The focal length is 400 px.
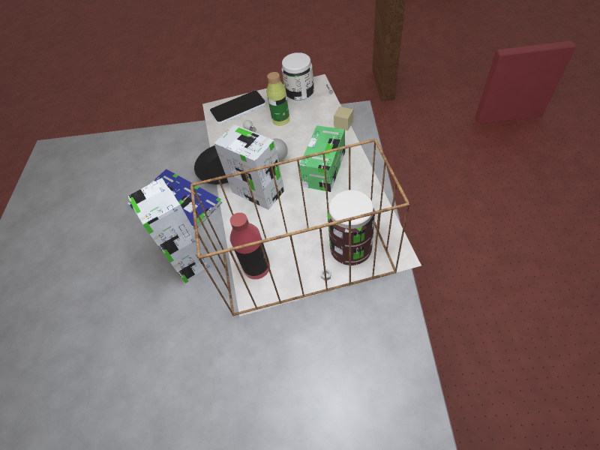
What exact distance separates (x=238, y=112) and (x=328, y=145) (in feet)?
1.102

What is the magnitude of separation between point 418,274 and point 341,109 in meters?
0.828

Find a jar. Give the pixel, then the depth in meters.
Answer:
(359, 227), 0.707 meters

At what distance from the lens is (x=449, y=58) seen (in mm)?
2366

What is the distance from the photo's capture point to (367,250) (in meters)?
0.776

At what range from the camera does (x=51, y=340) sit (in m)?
0.783

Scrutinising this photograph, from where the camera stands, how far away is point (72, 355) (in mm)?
761

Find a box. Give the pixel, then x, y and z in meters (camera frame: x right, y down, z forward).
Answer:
(316, 163), at (0.035, -0.133, 0.878)

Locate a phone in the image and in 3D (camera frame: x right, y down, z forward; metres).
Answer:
[237,107], at (-0.174, -0.327, 1.123)

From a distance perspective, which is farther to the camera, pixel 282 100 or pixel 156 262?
pixel 282 100

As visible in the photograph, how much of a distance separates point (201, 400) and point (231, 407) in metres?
0.055

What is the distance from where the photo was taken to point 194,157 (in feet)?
3.402

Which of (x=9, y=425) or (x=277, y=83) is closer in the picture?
(x=9, y=425)

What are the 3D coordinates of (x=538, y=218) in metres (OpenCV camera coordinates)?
(0.992, -0.027, 1.680)

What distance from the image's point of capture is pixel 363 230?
27.98 inches

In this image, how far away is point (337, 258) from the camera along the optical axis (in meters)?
0.801

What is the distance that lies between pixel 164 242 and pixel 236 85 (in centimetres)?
193.4

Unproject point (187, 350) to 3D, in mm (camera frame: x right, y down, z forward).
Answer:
(-208, 231, 743)

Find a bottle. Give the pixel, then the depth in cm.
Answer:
(277, 100), 100.6 cm

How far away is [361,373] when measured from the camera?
2.256ft

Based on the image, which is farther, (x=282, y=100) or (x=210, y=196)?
(x=282, y=100)
